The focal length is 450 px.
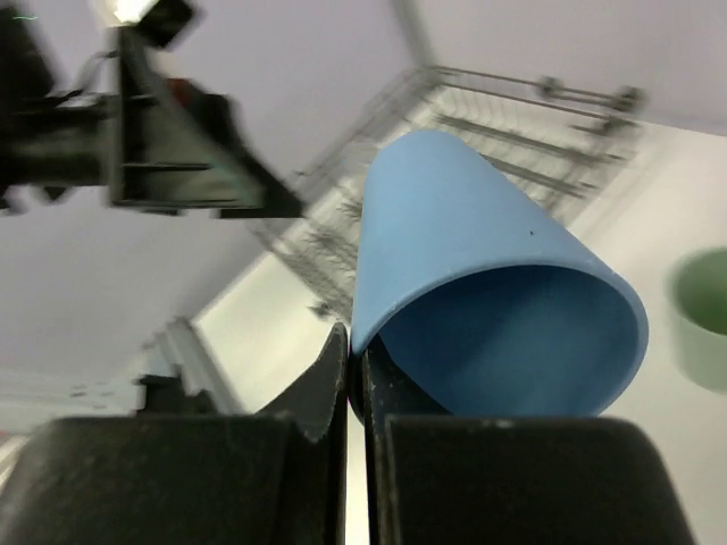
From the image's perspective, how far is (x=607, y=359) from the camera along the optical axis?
0.442ft

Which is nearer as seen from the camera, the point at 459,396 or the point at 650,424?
the point at 459,396

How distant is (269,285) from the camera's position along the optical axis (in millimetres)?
789

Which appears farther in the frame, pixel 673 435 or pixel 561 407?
pixel 673 435

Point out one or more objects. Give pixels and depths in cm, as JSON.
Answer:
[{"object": "blue cup", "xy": [490, 285], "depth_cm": 19.1}]

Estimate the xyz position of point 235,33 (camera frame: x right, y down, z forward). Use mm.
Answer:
(-200, -383, 702)

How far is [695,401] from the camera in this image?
1.342 ft

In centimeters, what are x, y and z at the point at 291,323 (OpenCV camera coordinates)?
(-11.2, 7.9, 71.1)

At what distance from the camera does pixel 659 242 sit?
1.681ft

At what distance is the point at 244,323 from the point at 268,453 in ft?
2.482

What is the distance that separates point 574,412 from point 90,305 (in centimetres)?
82.3

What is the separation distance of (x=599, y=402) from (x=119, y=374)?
898 millimetres

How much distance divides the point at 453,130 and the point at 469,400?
71.9 cm

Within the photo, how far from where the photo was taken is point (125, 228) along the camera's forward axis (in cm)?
73.9

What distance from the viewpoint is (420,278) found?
0.362 ft

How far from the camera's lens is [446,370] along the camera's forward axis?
6.80 inches

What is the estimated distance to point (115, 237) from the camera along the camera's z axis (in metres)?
0.736

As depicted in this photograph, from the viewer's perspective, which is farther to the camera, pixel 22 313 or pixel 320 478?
pixel 22 313
